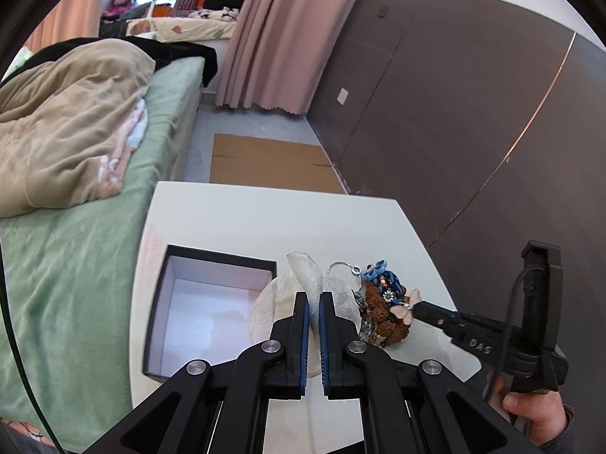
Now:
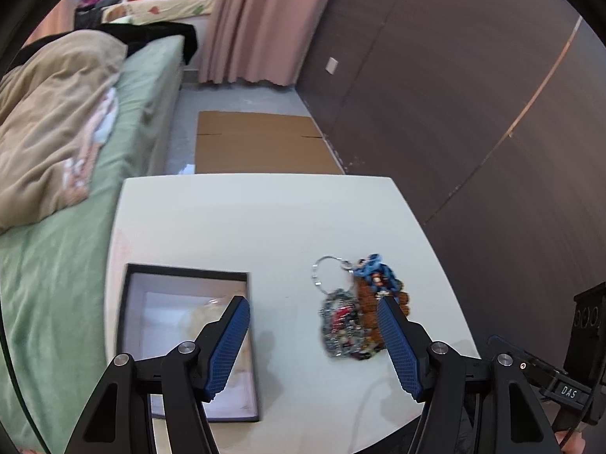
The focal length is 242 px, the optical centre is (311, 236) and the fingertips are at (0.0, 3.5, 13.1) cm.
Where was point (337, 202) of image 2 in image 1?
[347, 218]
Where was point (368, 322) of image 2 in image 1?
[374, 317]
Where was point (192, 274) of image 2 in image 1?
[225, 260]
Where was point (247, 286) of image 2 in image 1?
[273, 276]
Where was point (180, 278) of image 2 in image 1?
[216, 264]
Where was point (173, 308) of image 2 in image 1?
[200, 295]
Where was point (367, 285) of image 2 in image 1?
[374, 286]
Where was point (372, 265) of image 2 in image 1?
[379, 269]
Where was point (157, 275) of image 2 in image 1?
[193, 260]
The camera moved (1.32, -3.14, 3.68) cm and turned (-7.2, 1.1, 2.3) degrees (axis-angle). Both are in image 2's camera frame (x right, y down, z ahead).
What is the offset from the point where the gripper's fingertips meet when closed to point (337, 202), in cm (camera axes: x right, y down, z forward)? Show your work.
In image 1: (347, 218)
Lens distortion: small
With the camera's turn undone = (347, 218) rotated by (7.2, -1.1, -2.3) degrees = (341, 186)
Parallax in y = 186 - 202 = -16 px
Pixels from centre = 186 - 236 = -50 px
Depth = (focal length * move down - pixels from centre * move ahead) / parallax = (242 * (-3.14) - (-50) * 3.68) / (-16) = (-759.88 - (-184)) / (-16) = -575.88 / (-16) = 36.0 cm
Right of the camera = (x - centre x) * depth / focal length = (337 - 311) * 36.0 / 242 = 3.9 cm
Down from the camera = (y - centre y) * depth / focal length = (202 - 236) * 36.0 / 242 = -5.1 cm
Offset = (right, down, depth) - fingertips = (3.9, -5.1, 36.0) - (0.0, 3.5, 13.1) = (3.9, -8.6, 22.9) cm
Between the fingers? no
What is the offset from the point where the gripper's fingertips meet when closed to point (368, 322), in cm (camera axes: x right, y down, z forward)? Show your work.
In image 1: (374, 317)
Lens distortion: small
With the camera's turn undone = (374, 317) rotated by (7.2, -1.1, -2.3) degrees = (370, 282)
Parallax in y = 282 - 322 = -40 px
Pixels from centre = 282 - 236 = 46 px
Depth = (focal length * move down - pixels from centre * move ahead) / parallax = (242 * (-3.14) - 46 * 3.68) / (-40) = (-759.88 - 169.28) / (-40) = -929.16 / (-40) = 23.2 cm
Right of the camera: about 5.8 cm
Down from the camera: about 8.8 cm
Offset = (right, down, depth) - fingertips = (5.8, 8.8, 23.2) - (0.0, 3.5, 13.1) = (5.8, 5.3, 10.1) cm
Between the fingers? no
